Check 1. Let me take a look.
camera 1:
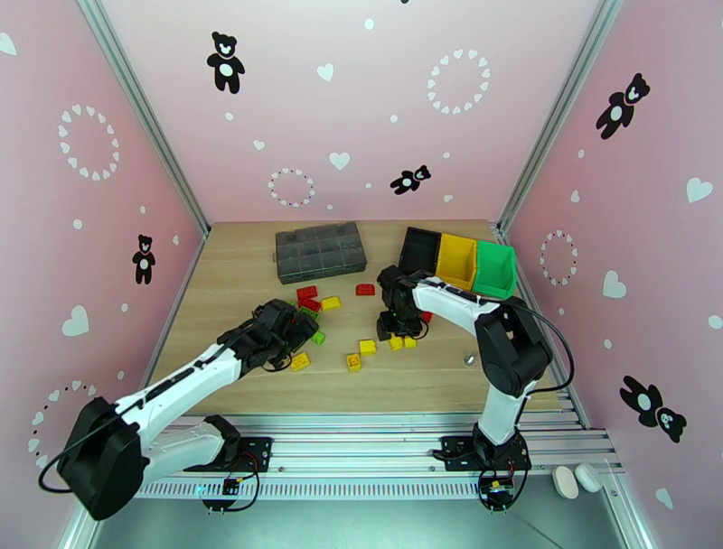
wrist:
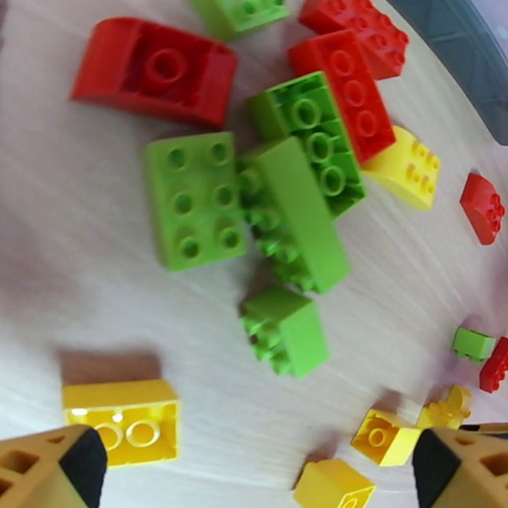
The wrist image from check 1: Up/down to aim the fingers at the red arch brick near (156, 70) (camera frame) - Up.
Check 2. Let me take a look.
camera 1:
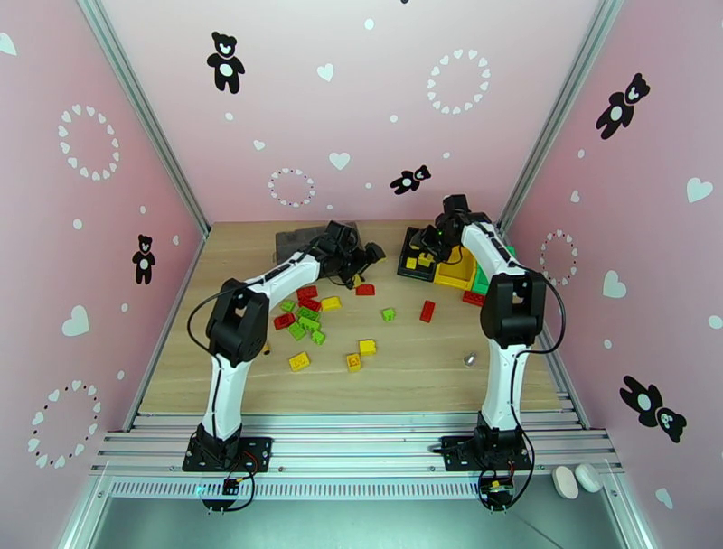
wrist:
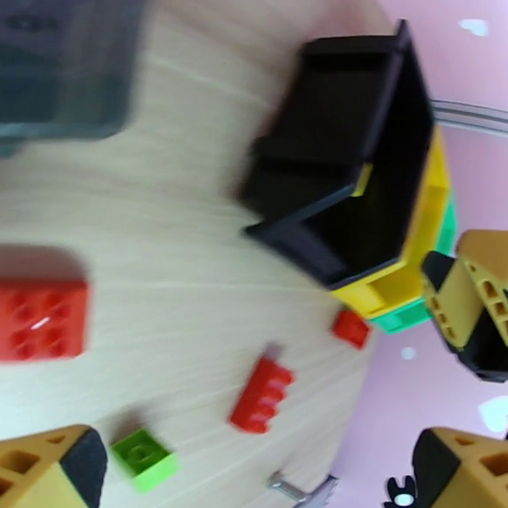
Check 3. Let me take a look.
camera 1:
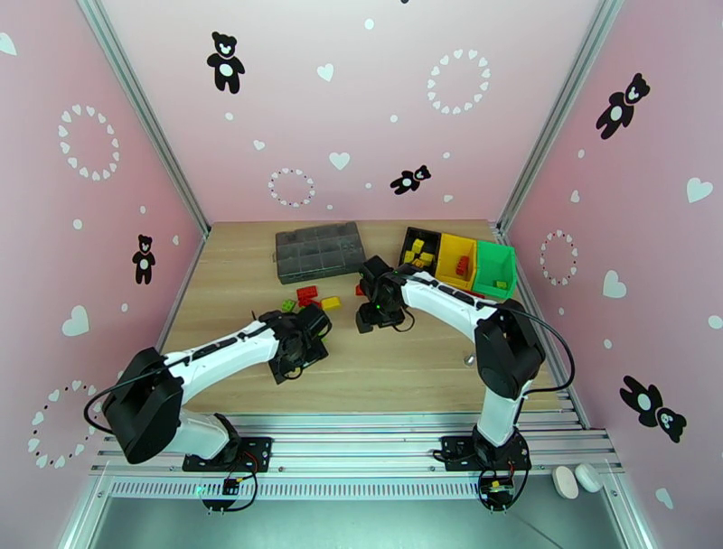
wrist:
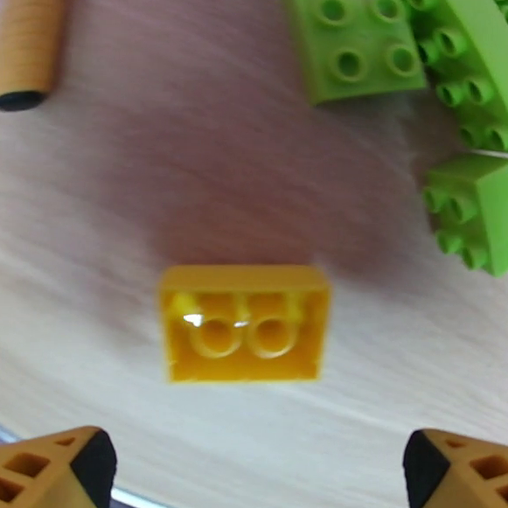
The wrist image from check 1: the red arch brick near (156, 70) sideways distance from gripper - Left: 38 millimeters.
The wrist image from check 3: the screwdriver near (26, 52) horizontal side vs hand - Left.
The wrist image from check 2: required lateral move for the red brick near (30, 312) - Left.
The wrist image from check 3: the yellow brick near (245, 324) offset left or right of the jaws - Left: 5 millimeters.
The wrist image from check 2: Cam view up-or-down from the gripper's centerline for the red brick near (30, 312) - Up.
